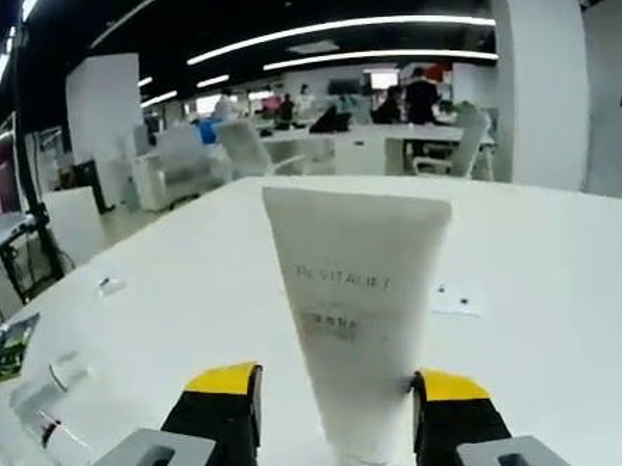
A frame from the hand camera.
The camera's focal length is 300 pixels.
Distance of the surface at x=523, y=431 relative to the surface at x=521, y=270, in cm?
25.8 cm
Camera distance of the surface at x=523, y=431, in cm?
14.4 cm
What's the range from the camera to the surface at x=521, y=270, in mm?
339 mm
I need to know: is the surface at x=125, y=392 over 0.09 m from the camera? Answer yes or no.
yes
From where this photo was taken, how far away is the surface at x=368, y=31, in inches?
165.1 in
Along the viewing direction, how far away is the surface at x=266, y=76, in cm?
485.3 cm
